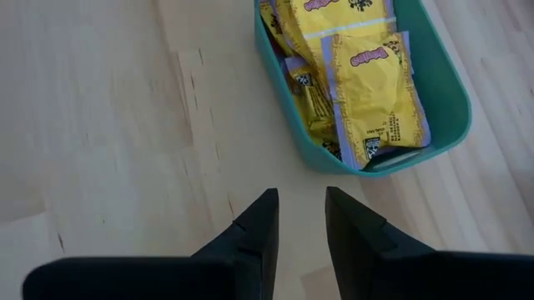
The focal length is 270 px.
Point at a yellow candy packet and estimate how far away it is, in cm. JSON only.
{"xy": [380, 119], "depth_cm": 15.8}
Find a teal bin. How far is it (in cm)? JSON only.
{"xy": [445, 102], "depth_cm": 17.6}
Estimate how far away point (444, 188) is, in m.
0.219
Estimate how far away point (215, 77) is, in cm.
20.0
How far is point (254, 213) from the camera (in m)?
0.080
